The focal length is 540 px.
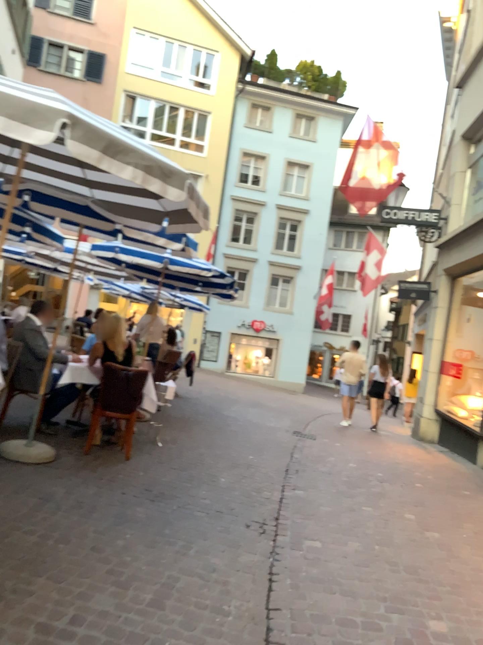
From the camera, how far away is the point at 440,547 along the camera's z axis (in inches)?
156

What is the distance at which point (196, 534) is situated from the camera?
3557 mm

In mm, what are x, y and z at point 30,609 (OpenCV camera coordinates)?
(-921, 1286, 2357)

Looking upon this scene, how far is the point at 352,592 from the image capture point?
3.06 m

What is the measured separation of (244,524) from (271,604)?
108 cm

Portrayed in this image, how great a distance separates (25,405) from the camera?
184 inches

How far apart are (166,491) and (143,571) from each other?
139 centimetres

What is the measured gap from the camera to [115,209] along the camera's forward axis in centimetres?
369

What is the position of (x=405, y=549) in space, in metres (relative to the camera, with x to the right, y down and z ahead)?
(1.17, 1.66, 3.82)

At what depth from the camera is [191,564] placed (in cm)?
310

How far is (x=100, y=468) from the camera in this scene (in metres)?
4.55

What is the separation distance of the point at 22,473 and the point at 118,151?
2964mm

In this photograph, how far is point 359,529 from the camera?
4.12 metres

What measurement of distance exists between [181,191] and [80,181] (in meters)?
1.52

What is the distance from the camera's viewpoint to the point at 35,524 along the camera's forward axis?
128 inches

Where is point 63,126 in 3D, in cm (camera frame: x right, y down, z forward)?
(-64, -68, 194)
